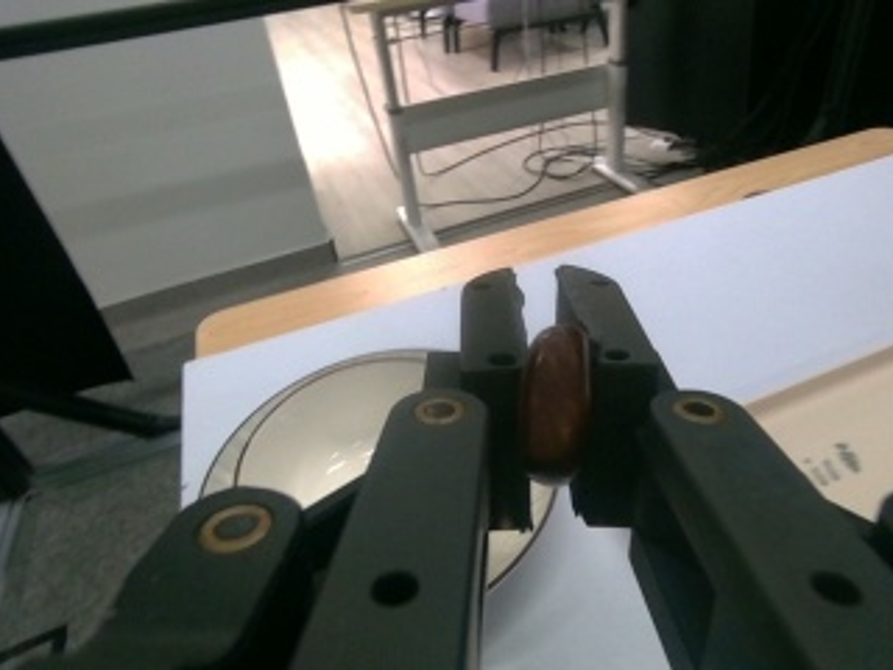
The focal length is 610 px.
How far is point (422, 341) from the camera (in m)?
0.434
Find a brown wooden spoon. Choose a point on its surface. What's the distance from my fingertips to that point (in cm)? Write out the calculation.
Where the fingertips would meet: at (548, 345), depth ≈ 11.2 cm
Brown wooden spoon: at (559, 400), depth ≈ 8.5 cm
Forward = object depth - fingertip depth = 8.5 - 11.2 = -2.7 cm
Right of the fingertips ≈ -0.1 cm
Down from the fingertips ≈ 0.7 cm
Straight-line distance = √(forward² + right² + down²) = √((-2.7)² + (-0.1)² + 0.7²) = 2.8 cm
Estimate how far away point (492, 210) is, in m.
2.077
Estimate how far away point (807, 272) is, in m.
0.457
